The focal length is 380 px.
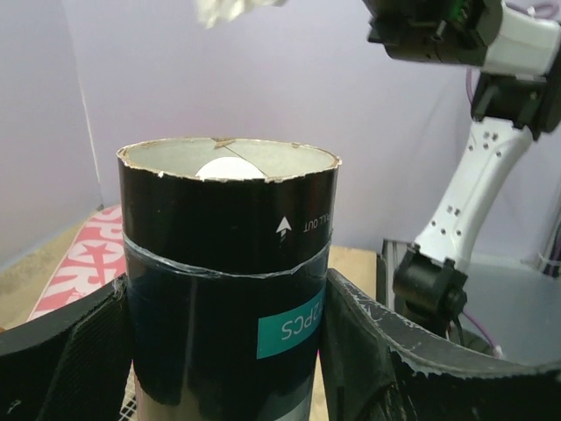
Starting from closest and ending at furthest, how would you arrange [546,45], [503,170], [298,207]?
[298,207] < [546,45] < [503,170]

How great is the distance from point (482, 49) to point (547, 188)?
541mm

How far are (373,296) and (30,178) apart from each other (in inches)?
28.68

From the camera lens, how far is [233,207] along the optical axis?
91mm

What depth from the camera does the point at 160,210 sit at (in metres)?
0.09

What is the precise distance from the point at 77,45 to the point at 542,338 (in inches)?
41.63

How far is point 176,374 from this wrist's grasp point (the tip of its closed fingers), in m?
0.05

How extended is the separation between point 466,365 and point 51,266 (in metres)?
0.82

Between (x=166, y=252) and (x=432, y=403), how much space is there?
68 millimetres

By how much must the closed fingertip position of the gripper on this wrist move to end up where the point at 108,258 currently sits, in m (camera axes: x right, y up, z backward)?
(-0.311, -0.065, -0.549)

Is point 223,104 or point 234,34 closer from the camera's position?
point 234,34

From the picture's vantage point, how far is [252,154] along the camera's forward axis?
12.8 cm

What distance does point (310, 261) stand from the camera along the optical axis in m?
0.11

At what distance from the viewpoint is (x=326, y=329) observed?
12.9 centimetres

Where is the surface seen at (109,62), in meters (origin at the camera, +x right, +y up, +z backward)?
(-0.389, 0.335, -0.830)

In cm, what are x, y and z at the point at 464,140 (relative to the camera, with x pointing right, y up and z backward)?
(34.4, 13.1, -72.9)

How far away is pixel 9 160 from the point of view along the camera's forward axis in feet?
2.30

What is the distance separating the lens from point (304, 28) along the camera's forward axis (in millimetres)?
710

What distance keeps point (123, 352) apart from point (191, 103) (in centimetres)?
77.6

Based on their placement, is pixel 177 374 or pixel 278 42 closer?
pixel 177 374

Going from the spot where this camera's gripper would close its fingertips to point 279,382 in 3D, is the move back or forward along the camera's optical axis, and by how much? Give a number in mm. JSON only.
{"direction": "back", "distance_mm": 38}

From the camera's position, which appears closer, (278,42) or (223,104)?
(278,42)

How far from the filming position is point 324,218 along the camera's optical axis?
0.11 meters

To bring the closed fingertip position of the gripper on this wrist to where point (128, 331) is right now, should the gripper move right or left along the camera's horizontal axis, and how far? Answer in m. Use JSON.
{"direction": "left", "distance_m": 0.033}

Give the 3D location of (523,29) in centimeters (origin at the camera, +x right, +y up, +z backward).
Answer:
(23.3, 17.4, -37.5)

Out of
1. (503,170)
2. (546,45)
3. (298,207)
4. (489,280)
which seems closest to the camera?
(298,207)

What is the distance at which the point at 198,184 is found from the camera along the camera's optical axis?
0.295 feet
